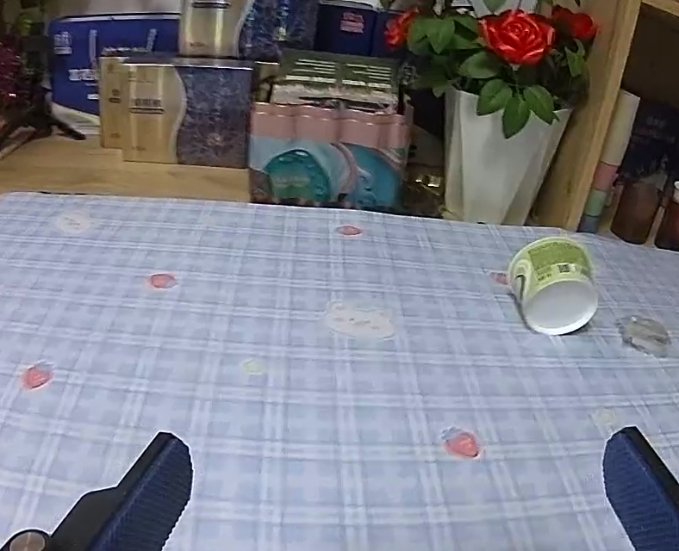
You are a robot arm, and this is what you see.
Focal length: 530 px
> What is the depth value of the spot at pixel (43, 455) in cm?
about 29.9 cm
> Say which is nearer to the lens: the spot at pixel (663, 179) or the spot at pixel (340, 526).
the spot at pixel (340, 526)
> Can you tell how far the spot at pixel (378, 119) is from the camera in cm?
about 62.1 cm
